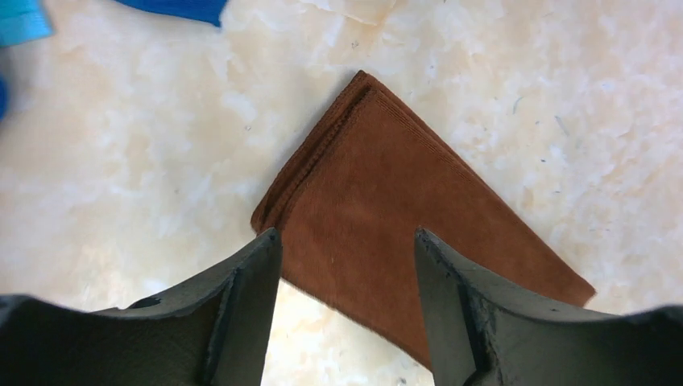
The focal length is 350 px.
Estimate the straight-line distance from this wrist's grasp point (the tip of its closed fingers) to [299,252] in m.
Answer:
0.113

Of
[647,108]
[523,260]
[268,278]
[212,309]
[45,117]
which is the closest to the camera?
[212,309]

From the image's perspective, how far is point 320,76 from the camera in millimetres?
255

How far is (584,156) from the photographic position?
333 mm

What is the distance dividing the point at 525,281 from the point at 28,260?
0.375m

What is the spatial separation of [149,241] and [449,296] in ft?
0.679

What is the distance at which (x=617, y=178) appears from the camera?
34.8 cm

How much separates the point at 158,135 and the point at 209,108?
0.121ft

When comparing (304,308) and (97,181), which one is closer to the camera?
(97,181)

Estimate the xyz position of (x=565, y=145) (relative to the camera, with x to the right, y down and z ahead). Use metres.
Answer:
(0.206, -0.044, 0.326)

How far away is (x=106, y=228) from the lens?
0.727 ft

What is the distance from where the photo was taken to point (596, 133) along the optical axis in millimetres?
336

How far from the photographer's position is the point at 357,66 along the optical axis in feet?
0.861

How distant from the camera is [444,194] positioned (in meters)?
0.284

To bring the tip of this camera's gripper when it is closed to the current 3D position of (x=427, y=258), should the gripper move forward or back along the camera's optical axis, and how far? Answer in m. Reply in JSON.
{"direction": "back", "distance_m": 0.023}

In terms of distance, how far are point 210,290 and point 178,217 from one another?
172 millimetres

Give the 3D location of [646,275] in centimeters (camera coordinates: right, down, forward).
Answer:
(32.2, 8.9, 37.0)

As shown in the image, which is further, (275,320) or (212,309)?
(275,320)

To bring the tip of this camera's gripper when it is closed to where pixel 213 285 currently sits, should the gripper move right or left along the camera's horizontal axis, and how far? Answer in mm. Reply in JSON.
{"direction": "left", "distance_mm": 33}

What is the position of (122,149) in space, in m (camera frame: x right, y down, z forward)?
(-0.144, -0.028, 0.221)

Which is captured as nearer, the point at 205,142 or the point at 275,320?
the point at 205,142

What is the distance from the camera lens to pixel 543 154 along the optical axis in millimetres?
318

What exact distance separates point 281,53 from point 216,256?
15.0cm

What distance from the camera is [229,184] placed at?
24.2cm

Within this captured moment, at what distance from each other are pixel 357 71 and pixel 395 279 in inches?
6.45

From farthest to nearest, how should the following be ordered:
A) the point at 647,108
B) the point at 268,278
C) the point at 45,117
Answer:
the point at 647,108
the point at 45,117
the point at 268,278

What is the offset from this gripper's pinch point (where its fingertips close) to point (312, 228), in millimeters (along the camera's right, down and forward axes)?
(-25, 7, 106)
